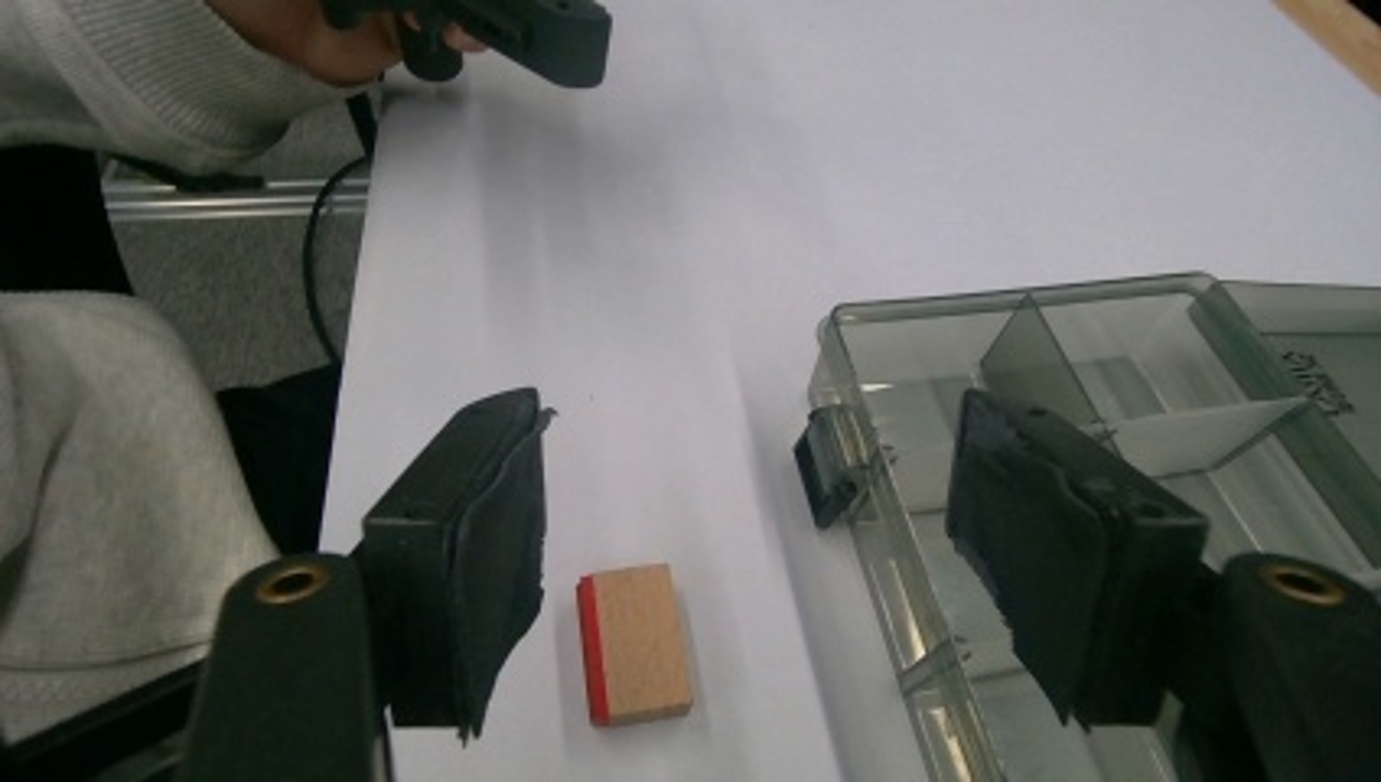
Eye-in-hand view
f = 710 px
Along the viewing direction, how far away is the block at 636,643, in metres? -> Its depth is about 0.173 metres.
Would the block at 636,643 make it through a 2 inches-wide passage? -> Yes
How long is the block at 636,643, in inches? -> About 1.5 inches, I think.
